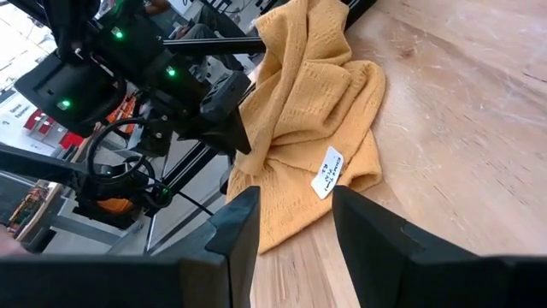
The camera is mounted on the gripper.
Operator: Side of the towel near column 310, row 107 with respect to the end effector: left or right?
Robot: Right
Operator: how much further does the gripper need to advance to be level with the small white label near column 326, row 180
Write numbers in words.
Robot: Fifteen centimetres
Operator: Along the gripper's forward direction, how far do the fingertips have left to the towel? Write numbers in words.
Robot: Twenty-two centimetres
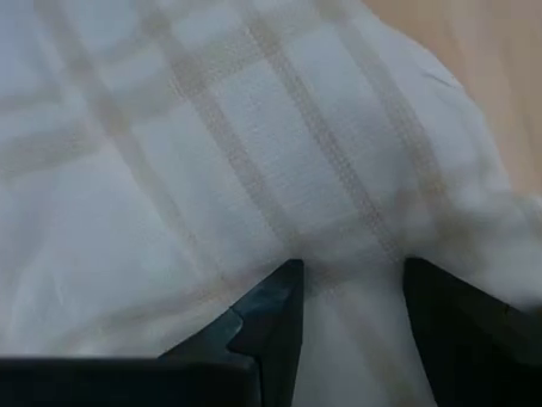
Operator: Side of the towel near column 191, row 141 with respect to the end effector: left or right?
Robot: Left
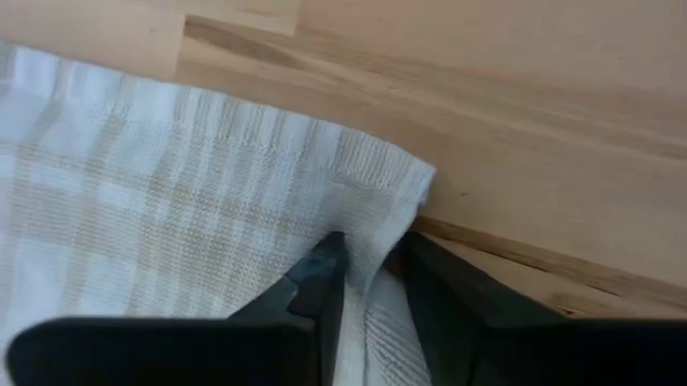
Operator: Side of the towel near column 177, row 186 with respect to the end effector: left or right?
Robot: Left
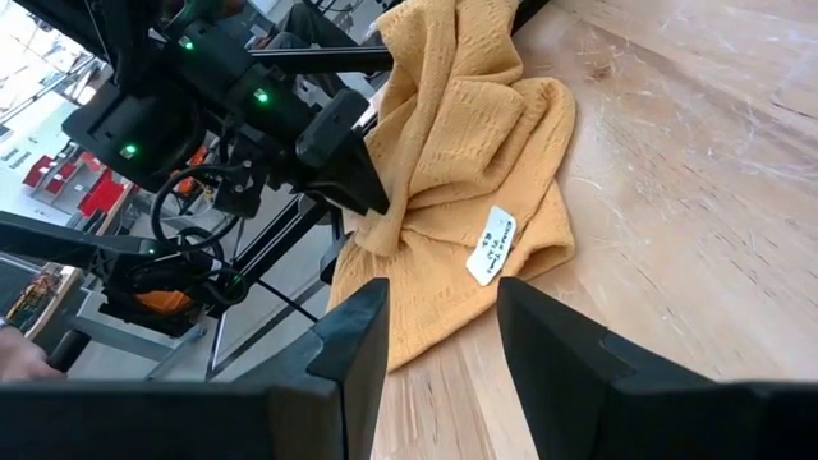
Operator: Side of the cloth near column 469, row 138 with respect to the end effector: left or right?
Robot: Right
